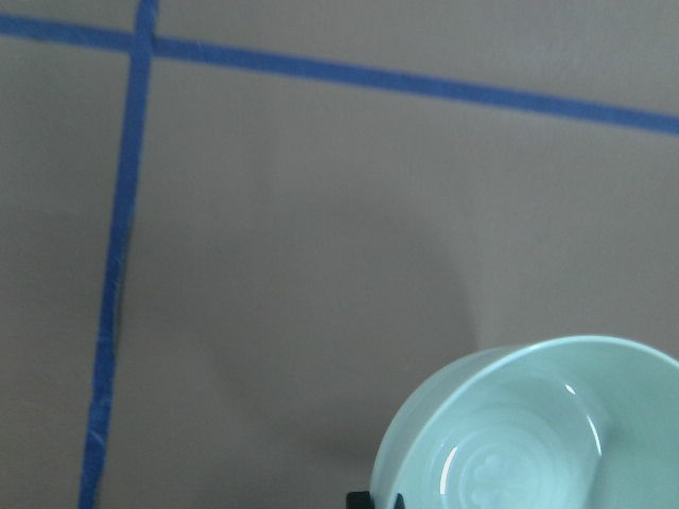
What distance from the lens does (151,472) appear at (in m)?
0.23

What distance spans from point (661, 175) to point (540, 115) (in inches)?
2.77

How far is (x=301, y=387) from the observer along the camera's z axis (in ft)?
0.76

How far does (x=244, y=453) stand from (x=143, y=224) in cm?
11.6

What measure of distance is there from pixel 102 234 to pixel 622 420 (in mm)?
236

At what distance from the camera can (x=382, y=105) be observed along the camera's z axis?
9.35 inches

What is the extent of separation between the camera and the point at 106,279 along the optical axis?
22.5 centimetres

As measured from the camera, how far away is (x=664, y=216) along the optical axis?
24.9 centimetres

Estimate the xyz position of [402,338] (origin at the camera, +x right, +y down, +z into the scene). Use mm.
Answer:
(30, 40, 237)

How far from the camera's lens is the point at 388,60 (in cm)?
23.8

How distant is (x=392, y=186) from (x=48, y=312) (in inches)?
6.65

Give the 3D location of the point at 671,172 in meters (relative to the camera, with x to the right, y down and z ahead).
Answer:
(0.169, -0.043, 0.250)

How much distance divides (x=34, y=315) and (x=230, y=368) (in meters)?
0.09

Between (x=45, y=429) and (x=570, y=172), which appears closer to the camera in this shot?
(x=45, y=429)

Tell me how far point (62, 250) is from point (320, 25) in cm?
16.0

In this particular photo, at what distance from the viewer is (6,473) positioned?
219 millimetres

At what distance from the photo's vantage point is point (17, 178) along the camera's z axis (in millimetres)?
223

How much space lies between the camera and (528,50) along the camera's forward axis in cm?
24.3

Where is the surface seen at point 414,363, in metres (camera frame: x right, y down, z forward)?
(0.036, 0.051, 0.238)
